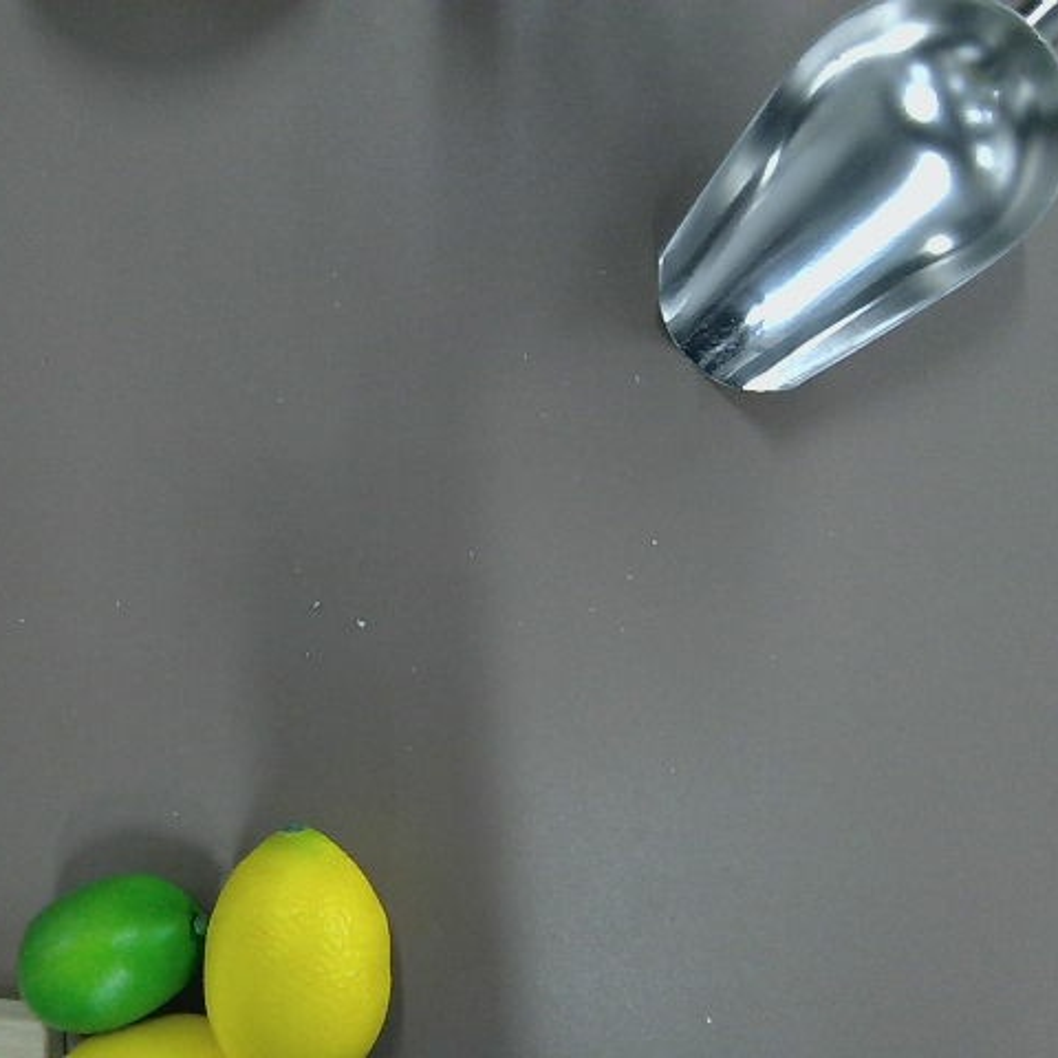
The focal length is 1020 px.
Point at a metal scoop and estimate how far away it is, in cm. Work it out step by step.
Pixel: (909, 153)
Opposite edges: (789, 76), (982, 269)
Span in pixels = √((982 − 789)² + (269 − 76)²) = 273 px
True span ≈ 9.5 cm
Depth = focal length × true span / span in pixels = 1020 × 9.5 / 273 = 35.5 cm
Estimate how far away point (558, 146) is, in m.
0.399
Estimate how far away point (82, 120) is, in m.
0.421
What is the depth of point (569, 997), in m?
0.393
